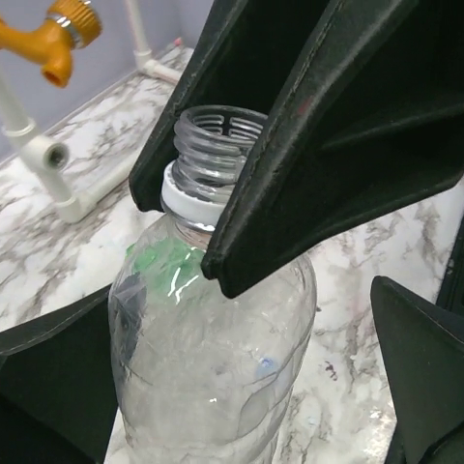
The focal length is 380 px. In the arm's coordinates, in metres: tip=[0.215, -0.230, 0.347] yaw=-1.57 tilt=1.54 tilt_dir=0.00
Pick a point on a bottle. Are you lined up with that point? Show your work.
Bottle: pixel (206, 362)
Where the gripper would land if lowered vertically: (257, 284)
Offset right in the picture ~ -0.013 m
Offset up in the picture ~ -0.041 m
Picture right, in the arm's axes = (cos(yaw), sin(yaw)) = (cos(-1.57), sin(-1.57)) = (0.001, -1.000)
Picture up, in the arm's axes = (-sin(yaw), cos(yaw)) = (1.000, 0.001)
Move = offset right * picture right + offset up * picture up = -0.013 * (0.001, -1.000) + (-0.041) * (1.000, 0.001) = (-0.041, 0.013) m
New position = tip + move = (0.215, -0.230) + (-0.041, 0.013) = (0.174, -0.217) m
Length of the move = sqrt((-0.041)**2 + 0.013**2) = 0.043 m
Lined up (within 0.02 m)? 0.043 >= 0.02, so no
